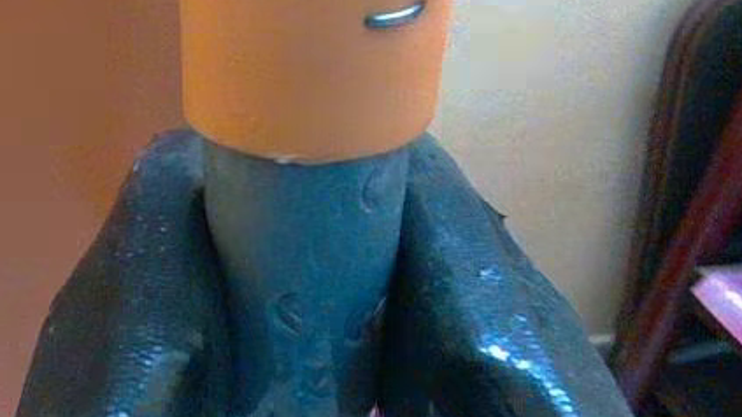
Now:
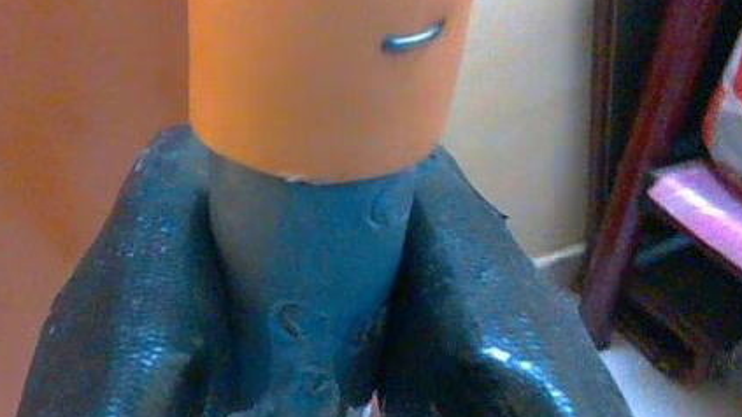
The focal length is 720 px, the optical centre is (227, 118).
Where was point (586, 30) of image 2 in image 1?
[645, 114]
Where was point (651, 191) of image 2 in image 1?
[695, 289]
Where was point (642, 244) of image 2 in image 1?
[679, 343]
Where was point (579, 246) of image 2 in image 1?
[610, 335]
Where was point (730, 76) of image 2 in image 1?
out of view
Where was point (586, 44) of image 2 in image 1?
[643, 128]
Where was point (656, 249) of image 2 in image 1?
[694, 351]
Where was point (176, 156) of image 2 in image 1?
on the gripper
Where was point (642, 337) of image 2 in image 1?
out of view
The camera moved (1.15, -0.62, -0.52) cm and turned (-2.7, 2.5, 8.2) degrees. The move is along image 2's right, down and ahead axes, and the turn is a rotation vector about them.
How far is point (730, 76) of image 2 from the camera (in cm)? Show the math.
In image 1: out of view, so can't triangulate
Depth ≈ 74.5 cm
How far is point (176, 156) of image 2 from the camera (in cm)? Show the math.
In image 1: it moves with the camera, so can't triangulate
Depth ≈ 7.8 cm
